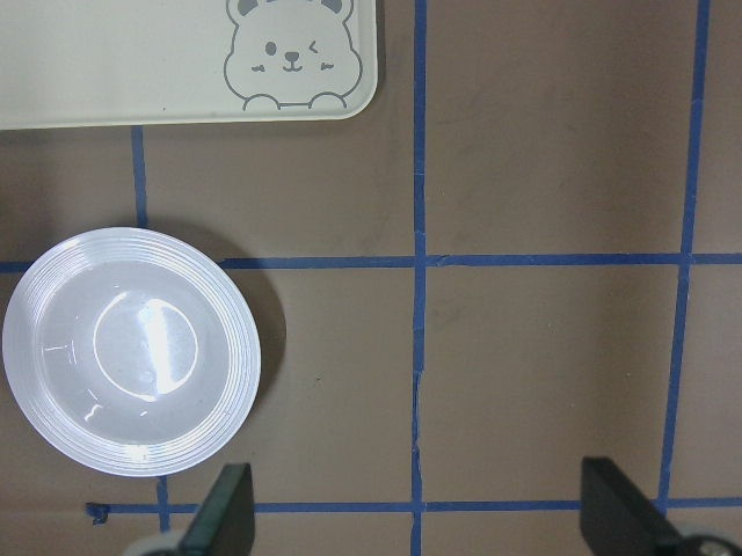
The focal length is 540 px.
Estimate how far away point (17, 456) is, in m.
0.510
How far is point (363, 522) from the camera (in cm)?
52.0
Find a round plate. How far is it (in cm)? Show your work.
Location: (132, 348)
Endpoints: (131, 228), (131, 475)
Span in pixels = 475 − 228 = 247 px
Real span ≈ 22.3 cm
Distance from the camera = focal length × real span ÷ span in pixels = 540 × 22.3 ÷ 247 = 48.8 cm
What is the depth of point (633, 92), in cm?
45.4
